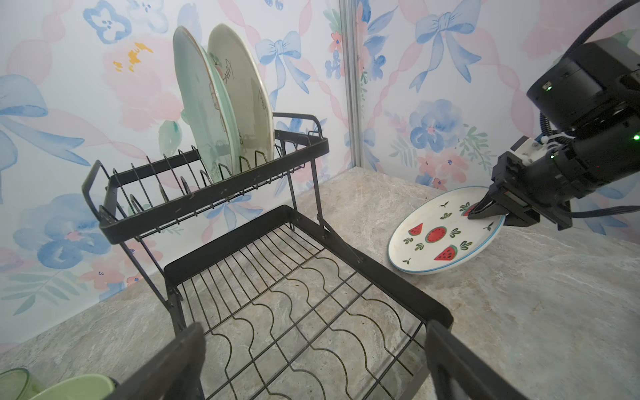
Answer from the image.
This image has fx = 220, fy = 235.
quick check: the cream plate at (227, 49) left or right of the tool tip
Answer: Left
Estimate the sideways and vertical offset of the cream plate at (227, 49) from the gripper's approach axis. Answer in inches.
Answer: 4.2 inches left, 5.0 inches up
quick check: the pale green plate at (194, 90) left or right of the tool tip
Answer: Left
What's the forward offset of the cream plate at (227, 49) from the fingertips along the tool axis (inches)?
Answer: Around 11.0 inches
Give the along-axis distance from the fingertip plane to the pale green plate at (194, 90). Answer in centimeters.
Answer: Around 28.9 centimeters
